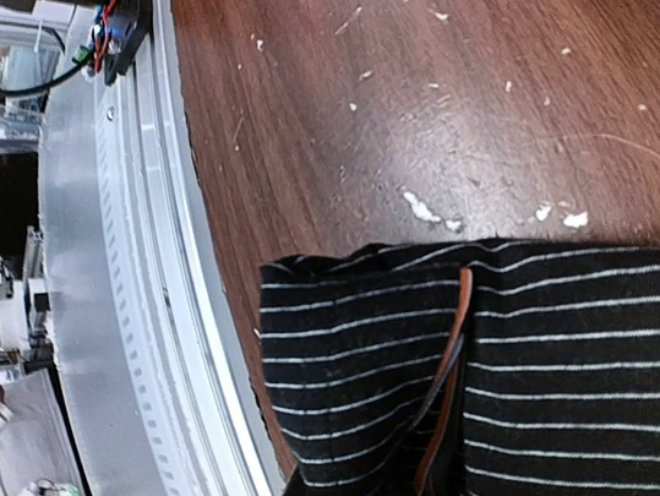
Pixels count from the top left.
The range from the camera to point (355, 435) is 71 mm.
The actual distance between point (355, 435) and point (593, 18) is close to 95 mm.
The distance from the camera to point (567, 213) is 72 mm.
